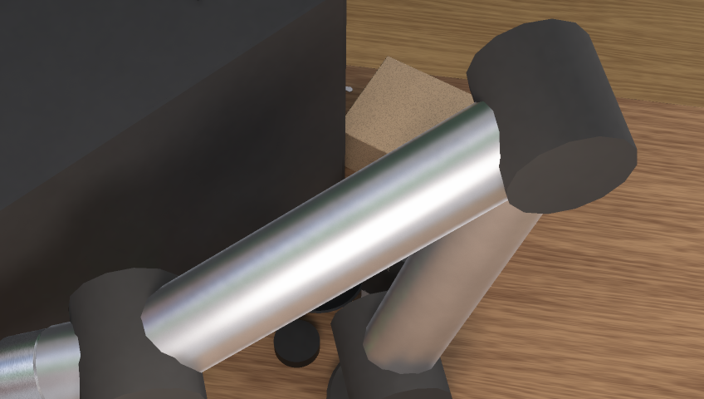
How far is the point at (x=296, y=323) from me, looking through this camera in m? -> About 1.4m
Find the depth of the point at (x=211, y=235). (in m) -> About 1.3m
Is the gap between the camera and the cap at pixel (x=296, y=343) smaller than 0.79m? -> Nope
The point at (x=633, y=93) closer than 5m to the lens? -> Yep
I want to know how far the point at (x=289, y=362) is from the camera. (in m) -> About 1.4m
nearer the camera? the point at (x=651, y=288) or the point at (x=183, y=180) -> The point at (x=183, y=180)
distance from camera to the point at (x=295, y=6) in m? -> About 1.2m
